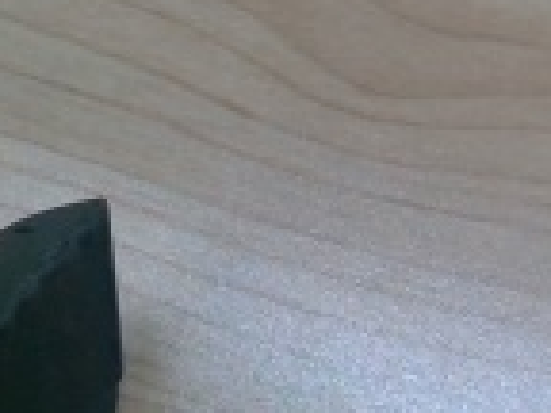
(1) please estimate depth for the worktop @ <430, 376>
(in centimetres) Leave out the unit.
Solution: 10.7
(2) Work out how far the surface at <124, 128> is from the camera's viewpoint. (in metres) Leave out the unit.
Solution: 0.128
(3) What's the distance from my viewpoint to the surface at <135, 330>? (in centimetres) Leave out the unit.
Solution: 11.4
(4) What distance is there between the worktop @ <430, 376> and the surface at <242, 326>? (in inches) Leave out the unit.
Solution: 1.0
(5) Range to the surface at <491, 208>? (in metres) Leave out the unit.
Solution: 0.116
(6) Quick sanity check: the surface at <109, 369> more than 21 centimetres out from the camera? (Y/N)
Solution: N.
